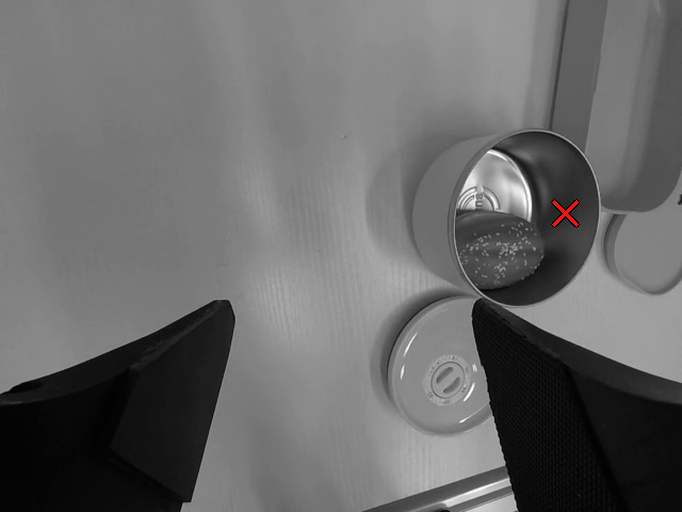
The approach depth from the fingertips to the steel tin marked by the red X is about 13.6 cm.
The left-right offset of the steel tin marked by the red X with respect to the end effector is 15.6 cm to the right.
